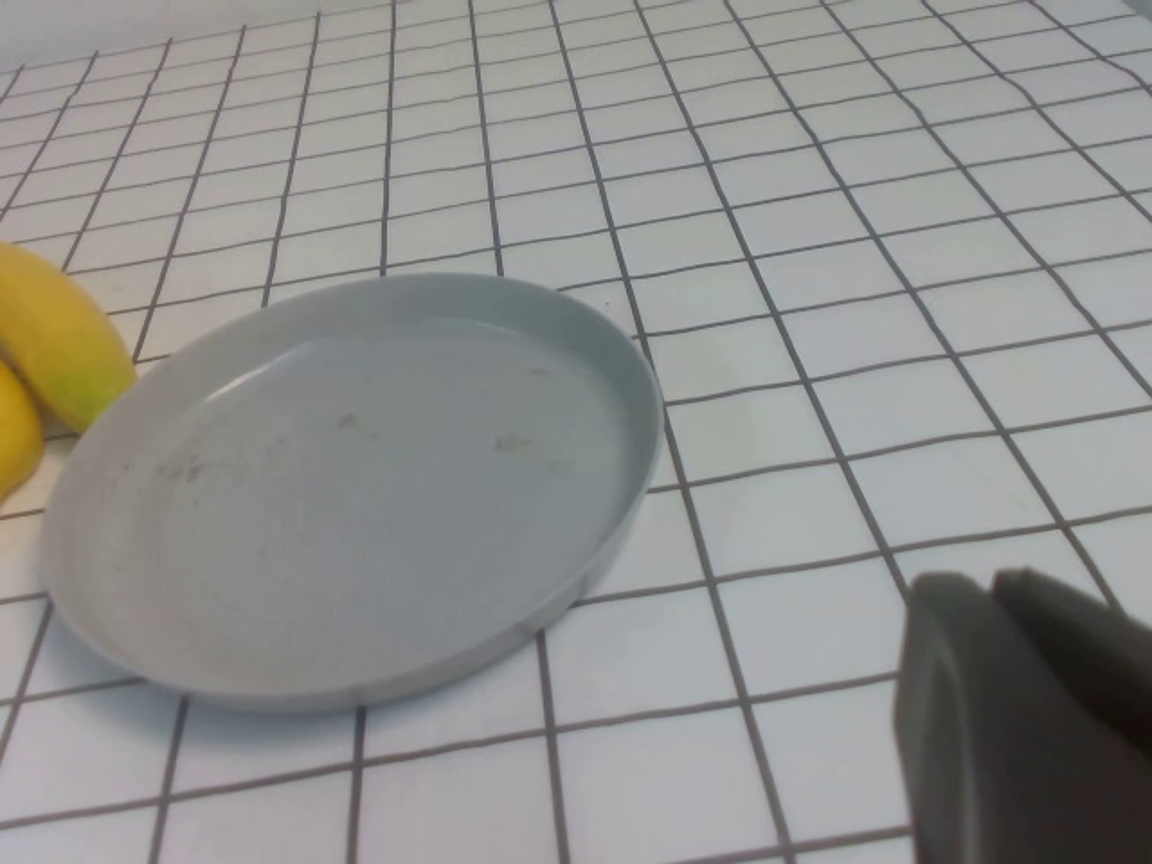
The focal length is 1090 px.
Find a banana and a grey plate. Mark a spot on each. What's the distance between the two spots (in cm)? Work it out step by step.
Banana: pixel (58, 337), depth ≈ 38.8 cm
Grey plate: pixel (350, 495), depth ≈ 34.7 cm
Gap in the image plane ≈ 12.3 cm
Depth gap = 38.8 − 34.7 = 4.1 cm
Distance = √(gap in the image plane² + depth gap²) = √(12.3² + 4.1²) = 13.0 cm
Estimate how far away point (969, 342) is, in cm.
36.6
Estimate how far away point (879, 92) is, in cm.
51.5
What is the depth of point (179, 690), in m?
0.28
